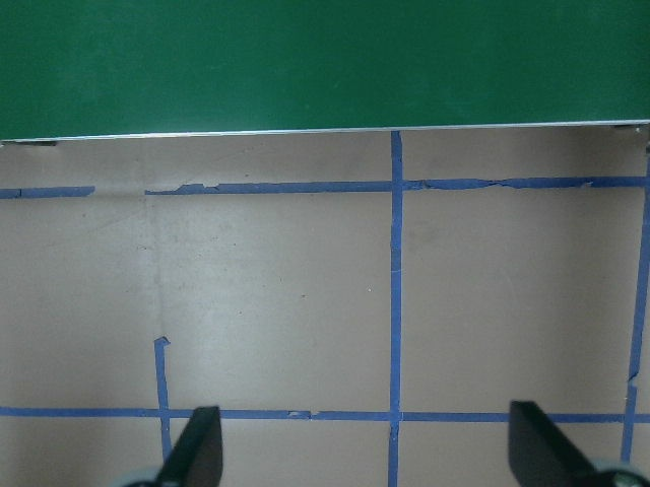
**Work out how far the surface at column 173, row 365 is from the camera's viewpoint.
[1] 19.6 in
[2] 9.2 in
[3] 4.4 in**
[1]

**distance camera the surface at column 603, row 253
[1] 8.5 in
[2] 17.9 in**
[2]

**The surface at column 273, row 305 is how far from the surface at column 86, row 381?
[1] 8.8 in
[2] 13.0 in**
[1]

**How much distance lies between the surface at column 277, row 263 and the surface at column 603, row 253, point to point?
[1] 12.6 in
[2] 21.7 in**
[1]

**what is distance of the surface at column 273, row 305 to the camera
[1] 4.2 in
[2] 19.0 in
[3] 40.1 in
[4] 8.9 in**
[2]

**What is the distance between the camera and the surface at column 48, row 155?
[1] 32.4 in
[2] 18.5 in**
[2]

